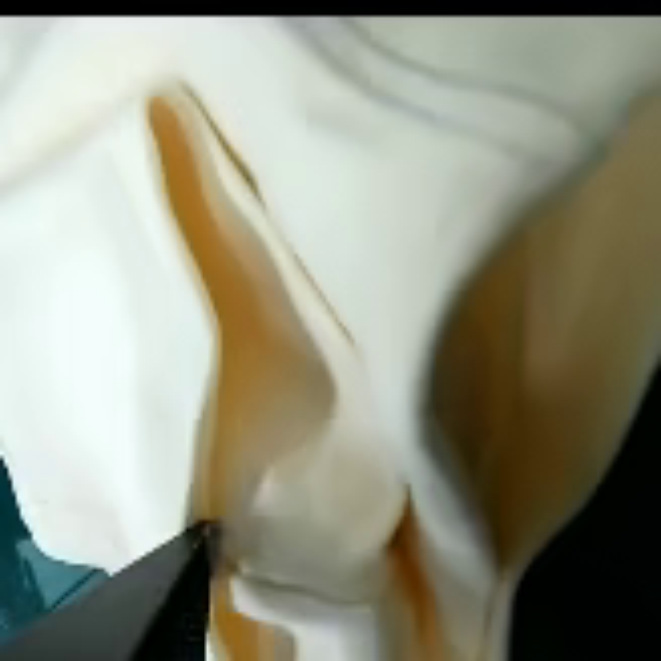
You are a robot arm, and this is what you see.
Prompt: Distance, the point at x=203, y=638 to the point at x=102, y=602? Give it in centimeters. Just the number.
Response: 3

Prompt: Checking: how far is the point at x=147, y=574 from my camera right now? Give it in centimeters. Just the number.
Response: 14

Prompt: Estimate depth: the point at x=199, y=654. Give it in centimeters. Just the number.
Response: 14

Prompt: which is nearer, the point at x=94, y=658 or the point at x=203, y=638
Response: point at x=94, y=658

Prompt: Straight-line distance, the point at x=159, y=554 to the point at x=199, y=654? Give it in centimeters. Just the number.
Response: 2

Prompt: What's the z-distance of the point at x=102, y=602 from the camera? Give it in centimeters. Just the number.
Response: 13

Prompt: Now find how far the point at x=147, y=574 is from the point at x=94, y=658. Give it in centimeters. Just the number.
Response: 3

Prompt: Estimate depth: the point at x=159, y=554. Give it in centimeters. Just the number.
Response: 15

